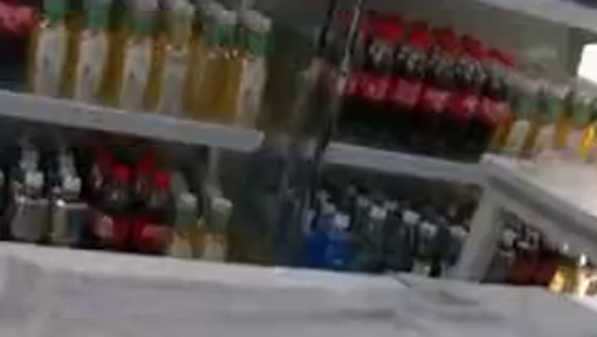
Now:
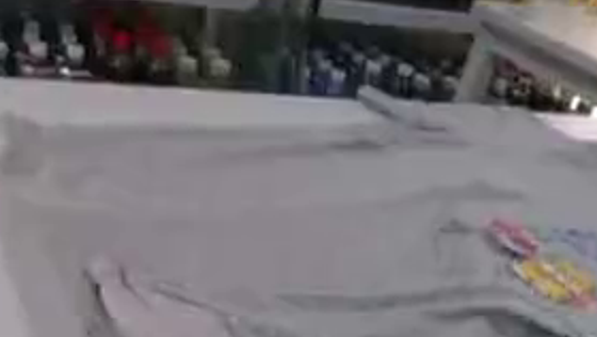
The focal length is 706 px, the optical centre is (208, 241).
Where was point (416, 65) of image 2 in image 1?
[422, 212]
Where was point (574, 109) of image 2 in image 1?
[584, 265]
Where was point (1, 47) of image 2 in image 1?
out of view
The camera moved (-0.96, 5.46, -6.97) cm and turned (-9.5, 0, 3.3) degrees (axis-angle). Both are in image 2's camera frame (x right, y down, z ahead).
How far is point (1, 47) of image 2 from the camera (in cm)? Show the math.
In image 1: out of view, so can't triangulate
Depth ≈ 125.5 cm
